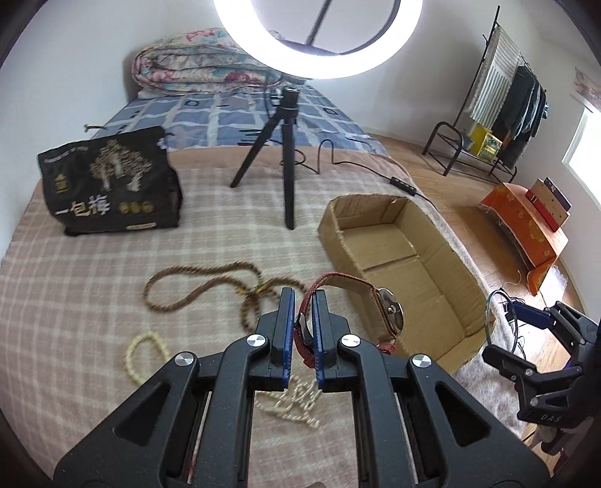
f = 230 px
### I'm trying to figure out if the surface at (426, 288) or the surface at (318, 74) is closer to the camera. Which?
the surface at (318, 74)

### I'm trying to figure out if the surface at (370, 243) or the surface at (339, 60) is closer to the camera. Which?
the surface at (339, 60)

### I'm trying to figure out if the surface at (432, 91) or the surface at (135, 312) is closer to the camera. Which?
the surface at (135, 312)

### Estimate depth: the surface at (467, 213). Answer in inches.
48.9 inches

